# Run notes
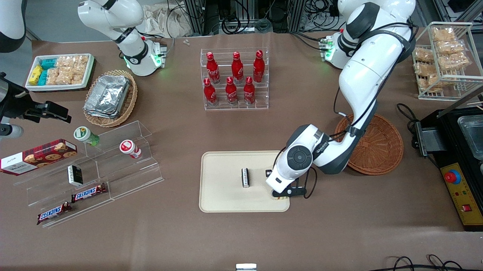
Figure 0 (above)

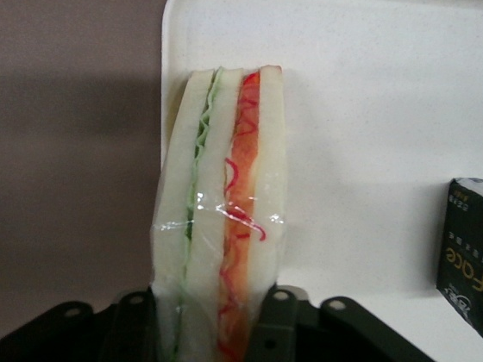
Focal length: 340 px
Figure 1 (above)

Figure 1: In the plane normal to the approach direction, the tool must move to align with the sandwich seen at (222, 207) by 0.3 centimetres to the left and 4.2 centimetres up.
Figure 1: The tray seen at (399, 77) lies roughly 13.3 centimetres from the fingertips.
